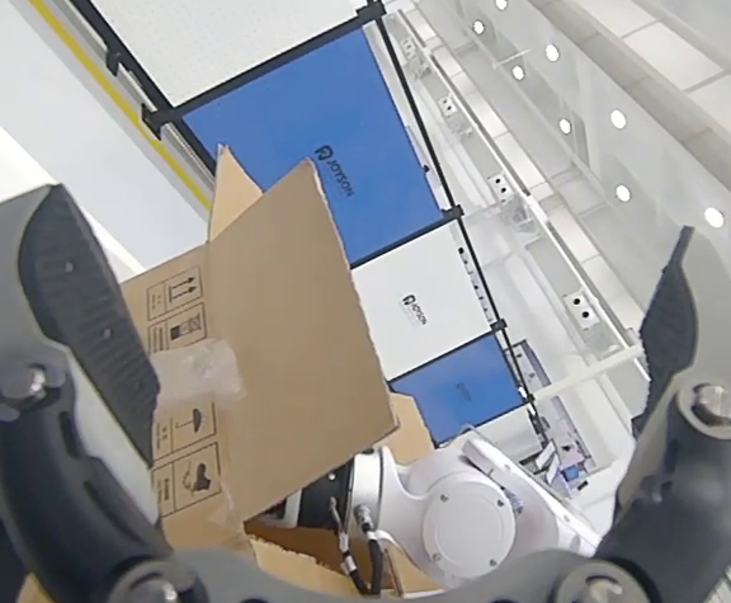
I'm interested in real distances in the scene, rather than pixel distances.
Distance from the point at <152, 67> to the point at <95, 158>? 0.63 m
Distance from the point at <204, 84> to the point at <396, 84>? 0.92 m
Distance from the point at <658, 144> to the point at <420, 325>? 3.94 m
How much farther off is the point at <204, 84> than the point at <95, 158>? 0.50 m
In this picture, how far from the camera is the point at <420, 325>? 4.40 m
